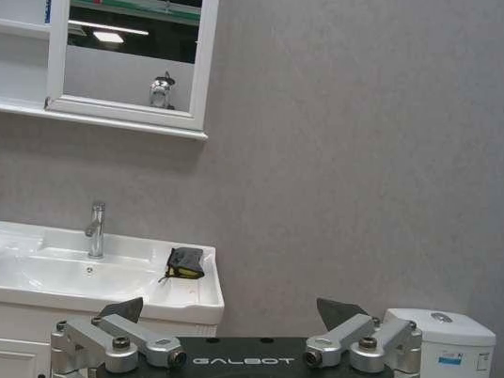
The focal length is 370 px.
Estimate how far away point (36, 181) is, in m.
1.242
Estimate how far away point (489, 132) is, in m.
1.304
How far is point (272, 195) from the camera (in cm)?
130.0
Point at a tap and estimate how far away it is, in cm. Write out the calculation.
Pixel: (95, 231)
Edges: (93, 258), (95, 201)
Span in pixels = √((95 - 93)² + (258 - 201)²) = 57 px
Actual span ≈ 19.3 cm
Depth = focal length × actual span / span in pixels = 370 × 19.3 / 57 = 125.3 cm
